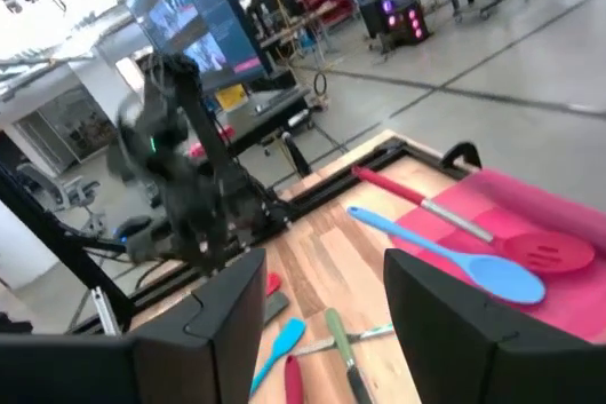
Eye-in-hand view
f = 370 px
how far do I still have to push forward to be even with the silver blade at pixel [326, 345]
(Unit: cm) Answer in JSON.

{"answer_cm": 31.5}

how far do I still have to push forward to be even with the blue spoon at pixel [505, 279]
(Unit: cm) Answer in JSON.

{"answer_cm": 28.5}

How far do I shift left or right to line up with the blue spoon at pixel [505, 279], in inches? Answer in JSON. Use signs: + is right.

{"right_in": 9.7}

